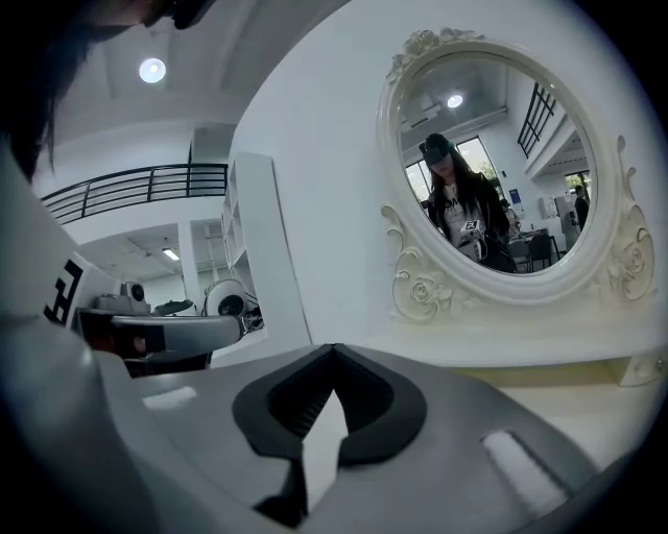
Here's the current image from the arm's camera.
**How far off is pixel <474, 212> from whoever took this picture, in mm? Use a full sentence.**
Along the camera's viewing axis, pixel <474, 212> is 260 mm out.

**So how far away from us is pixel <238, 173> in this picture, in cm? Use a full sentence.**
The range from the camera to pixel <238, 173> is 77.6 cm.

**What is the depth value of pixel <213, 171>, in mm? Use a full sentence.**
From where the picture was taken, pixel <213, 171> is about 2470 mm away.

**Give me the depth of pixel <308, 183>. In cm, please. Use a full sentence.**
From the viewpoint of this photo, pixel <308, 183> is 68.6 cm away.

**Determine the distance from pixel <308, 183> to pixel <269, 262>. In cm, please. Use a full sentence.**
The 3D distance between pixel <308, 183> and pixel <269, 262> comes to 47.1 cm.

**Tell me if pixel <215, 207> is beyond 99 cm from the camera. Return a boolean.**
True

